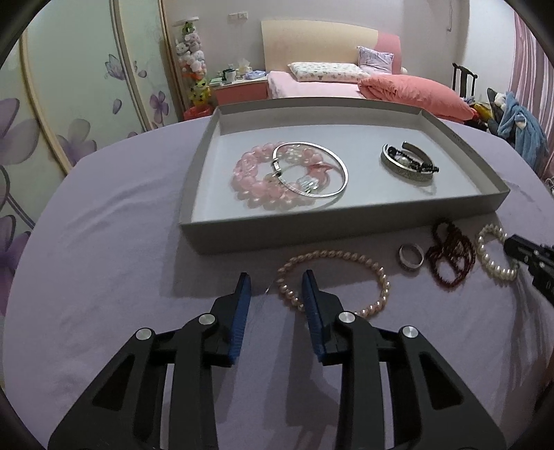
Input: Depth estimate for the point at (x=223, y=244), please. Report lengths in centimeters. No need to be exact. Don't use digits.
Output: thirteen centimetres
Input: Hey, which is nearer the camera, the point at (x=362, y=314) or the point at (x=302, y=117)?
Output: the point at (x=362, y=314)
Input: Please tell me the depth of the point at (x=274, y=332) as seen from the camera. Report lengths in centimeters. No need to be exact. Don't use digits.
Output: eleven centimetres
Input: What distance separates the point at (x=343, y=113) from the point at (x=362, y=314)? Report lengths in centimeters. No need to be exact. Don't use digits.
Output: twenty-six centimetres
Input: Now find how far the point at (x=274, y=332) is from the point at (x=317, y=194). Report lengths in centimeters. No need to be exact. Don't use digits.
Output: eleven centimetres
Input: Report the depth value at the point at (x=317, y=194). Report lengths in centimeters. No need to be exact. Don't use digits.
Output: seventeen centimetres
